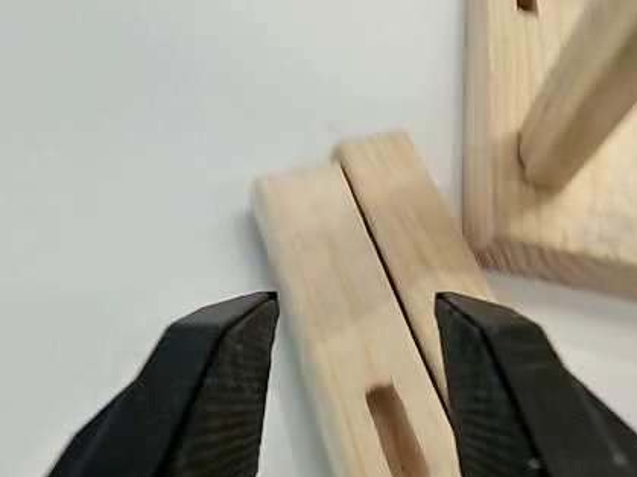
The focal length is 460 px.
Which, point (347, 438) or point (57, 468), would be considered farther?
point (347, 438)

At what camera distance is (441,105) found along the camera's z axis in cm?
23.2

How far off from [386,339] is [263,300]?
6.2 cm

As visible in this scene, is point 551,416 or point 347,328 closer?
point 551,416

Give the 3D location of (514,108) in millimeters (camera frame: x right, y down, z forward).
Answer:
(89, -59, 208)

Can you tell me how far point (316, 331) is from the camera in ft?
0.456

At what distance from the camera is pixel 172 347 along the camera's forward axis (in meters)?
0.070

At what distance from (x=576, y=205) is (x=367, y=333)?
0.107 meters

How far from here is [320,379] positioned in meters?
0.132

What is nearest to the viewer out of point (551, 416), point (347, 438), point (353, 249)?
point (551, 416)

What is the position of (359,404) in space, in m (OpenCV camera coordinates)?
(0.012, 0.047, 0.127)

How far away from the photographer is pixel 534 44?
239 mm

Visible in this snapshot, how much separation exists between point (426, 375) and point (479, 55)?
17.7 cm

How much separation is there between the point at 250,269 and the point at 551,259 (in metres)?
0.115

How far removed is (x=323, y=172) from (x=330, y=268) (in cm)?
4.3

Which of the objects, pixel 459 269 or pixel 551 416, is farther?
pixel 459 269

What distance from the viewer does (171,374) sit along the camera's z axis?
0.065m

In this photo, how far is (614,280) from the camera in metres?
0.177

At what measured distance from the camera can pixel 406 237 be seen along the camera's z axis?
16.6 cm

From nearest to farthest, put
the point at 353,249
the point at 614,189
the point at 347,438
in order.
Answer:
the point at 347,438 → the point at 353,249 → the point at 614,189

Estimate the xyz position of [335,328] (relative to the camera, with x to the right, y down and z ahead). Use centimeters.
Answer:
(0.5, 2.8, 14.0)

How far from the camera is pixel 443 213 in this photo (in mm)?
175
